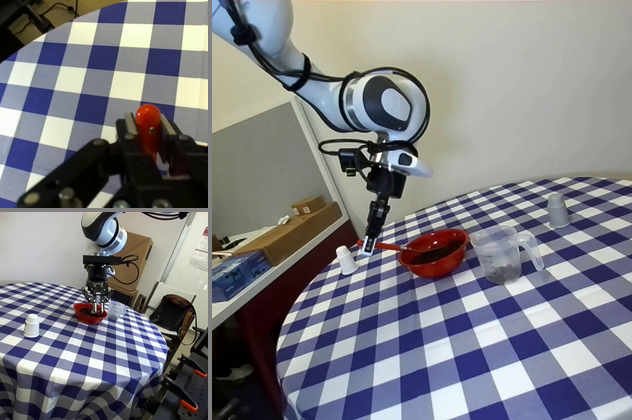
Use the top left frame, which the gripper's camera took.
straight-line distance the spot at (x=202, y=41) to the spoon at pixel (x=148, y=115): 193 mm
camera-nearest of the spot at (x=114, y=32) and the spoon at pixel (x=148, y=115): the spoon at pixel (x=148, y=115)
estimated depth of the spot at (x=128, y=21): 324 mm
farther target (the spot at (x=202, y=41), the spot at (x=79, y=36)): the spot at (x=79, y=36)
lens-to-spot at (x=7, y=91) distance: 340 mm
